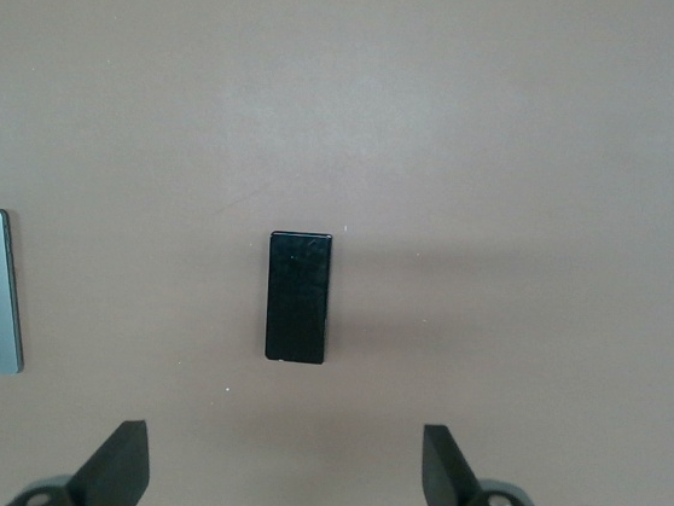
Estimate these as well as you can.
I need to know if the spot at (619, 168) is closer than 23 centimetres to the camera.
No
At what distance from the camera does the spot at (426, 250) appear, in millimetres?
Around 549 millimetres
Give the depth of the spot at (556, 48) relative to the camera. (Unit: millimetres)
Around 512 millimetres
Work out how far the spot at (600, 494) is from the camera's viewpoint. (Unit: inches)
Around 23.3 inches
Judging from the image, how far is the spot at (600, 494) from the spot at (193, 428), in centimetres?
Around 52.6 centimetres
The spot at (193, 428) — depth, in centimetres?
Around 59.1 centimetres
